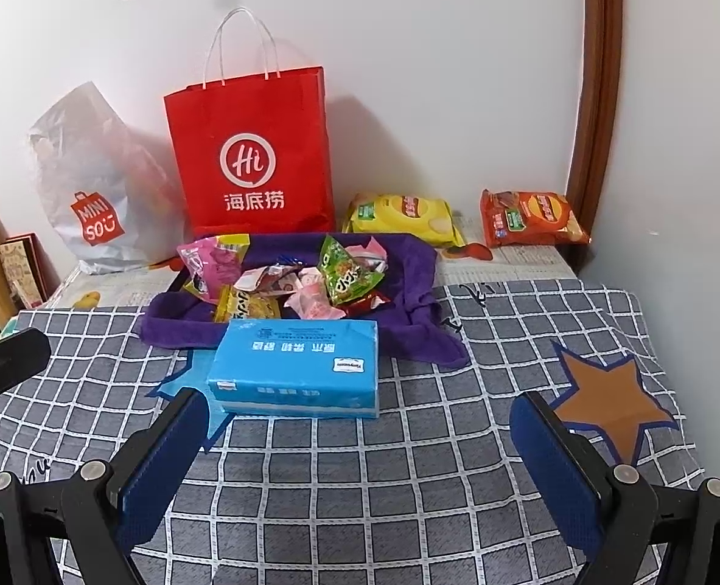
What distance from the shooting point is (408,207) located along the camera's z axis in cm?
60.1

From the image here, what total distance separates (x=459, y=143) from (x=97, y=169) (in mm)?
594

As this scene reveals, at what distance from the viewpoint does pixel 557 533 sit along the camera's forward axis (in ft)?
0.760

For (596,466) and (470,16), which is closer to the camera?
(596,466)

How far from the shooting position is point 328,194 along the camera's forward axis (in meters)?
0.541

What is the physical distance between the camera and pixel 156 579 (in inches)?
8.06

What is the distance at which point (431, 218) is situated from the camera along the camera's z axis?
586 millimetres

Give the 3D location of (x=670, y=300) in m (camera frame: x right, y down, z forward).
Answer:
(0.467, 0.014, 0.422)

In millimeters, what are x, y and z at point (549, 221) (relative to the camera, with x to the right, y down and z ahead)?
(327, -121, 581)

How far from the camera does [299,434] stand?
332mm

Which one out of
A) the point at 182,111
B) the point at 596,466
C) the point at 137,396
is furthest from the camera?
the point at 182,111

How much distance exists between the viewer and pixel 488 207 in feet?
2.021

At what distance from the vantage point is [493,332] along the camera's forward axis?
1.406ft

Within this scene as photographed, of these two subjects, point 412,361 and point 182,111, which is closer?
point 412,361

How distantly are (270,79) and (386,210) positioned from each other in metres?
0.272

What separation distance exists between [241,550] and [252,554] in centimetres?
1.0

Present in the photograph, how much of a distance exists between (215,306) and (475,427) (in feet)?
1.157

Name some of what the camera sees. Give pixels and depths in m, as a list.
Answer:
- yellow chip bag [398,218]: 0.579 m
- blue tissue box [298,366]: 0.326 m
- orange chip bag [532,219]: 0.585 m
